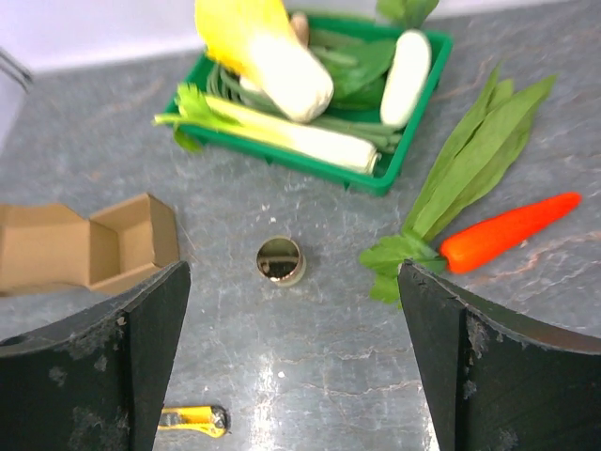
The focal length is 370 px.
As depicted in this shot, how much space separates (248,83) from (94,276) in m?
0.349

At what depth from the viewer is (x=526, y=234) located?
40.7 cm

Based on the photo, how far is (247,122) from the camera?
0.495 metres

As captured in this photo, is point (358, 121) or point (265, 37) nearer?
point (265, 37)

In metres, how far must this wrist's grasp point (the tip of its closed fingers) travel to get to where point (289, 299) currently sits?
0.329

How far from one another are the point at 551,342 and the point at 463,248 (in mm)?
358

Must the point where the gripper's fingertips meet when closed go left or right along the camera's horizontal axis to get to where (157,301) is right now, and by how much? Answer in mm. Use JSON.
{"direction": "left", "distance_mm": 42}

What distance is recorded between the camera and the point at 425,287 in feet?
0.393

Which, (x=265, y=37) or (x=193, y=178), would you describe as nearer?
(x=265, y=37)

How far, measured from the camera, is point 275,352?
0.449 meters

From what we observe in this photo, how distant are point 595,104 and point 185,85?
0.547m

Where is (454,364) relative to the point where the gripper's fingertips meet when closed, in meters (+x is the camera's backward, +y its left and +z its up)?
(0.050, -0.044, -0.019)

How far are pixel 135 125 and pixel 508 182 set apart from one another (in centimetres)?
60.7

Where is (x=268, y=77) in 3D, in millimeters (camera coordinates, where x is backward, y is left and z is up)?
(-475, 40, 193)

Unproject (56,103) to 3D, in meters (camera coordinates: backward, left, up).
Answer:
(-0.742, 0.495, 0.250)

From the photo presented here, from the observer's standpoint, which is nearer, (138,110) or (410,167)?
(410,167)

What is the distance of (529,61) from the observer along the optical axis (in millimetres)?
513

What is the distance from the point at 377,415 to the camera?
0.397 meters

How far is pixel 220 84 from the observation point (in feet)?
1.952

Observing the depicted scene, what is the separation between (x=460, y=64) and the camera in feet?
1.768

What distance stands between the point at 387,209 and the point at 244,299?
0.726ft

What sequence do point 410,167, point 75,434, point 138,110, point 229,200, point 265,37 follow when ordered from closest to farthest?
point 75,434 → point 265,37 → point 410,167 → point 229,200 → point 138,110

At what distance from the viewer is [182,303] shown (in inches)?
5.61

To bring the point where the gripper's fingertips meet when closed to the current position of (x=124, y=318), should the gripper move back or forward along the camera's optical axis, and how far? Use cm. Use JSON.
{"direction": "back", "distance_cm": 5.6}

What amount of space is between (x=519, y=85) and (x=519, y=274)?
0.891ft

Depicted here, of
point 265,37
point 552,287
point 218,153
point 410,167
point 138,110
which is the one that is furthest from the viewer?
point 138,110

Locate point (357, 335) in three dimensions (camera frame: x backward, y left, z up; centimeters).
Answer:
(-43.3, -6.9, -13.0)
